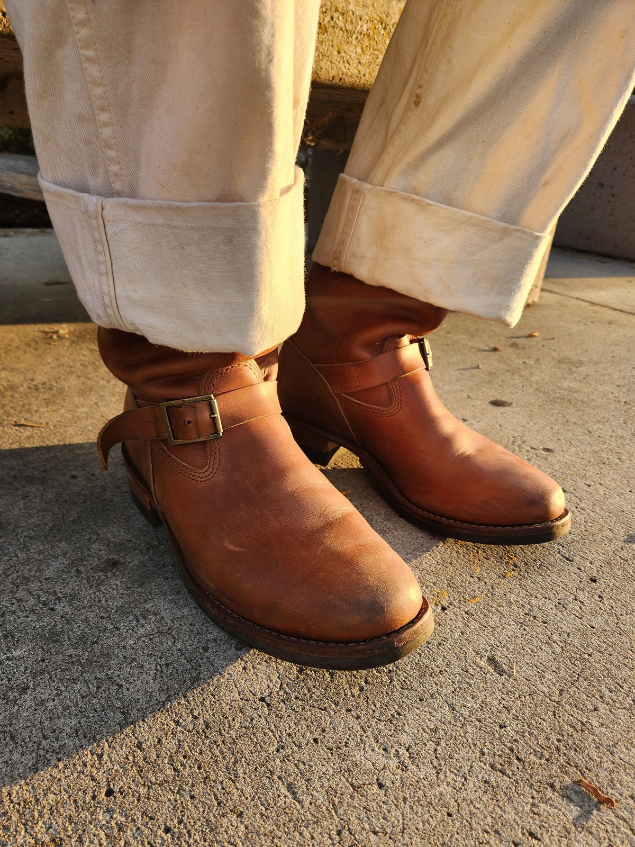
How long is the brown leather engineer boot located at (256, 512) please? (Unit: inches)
12.9 inches
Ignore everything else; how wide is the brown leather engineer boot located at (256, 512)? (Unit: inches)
5.0 inches
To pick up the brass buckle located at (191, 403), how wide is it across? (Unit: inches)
1.7 inches
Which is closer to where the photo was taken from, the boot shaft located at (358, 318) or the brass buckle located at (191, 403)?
the brass buckle
